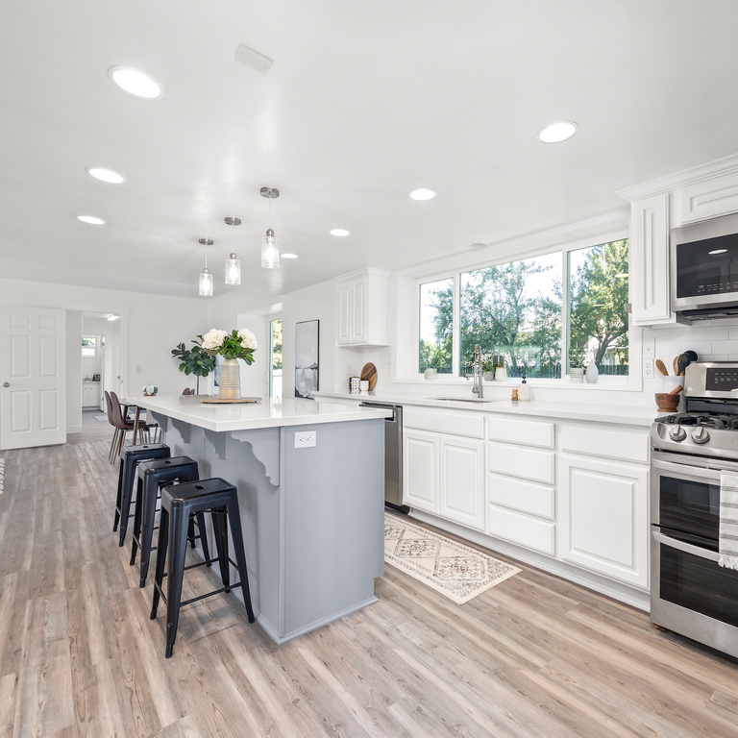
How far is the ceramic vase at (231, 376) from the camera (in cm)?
302.4
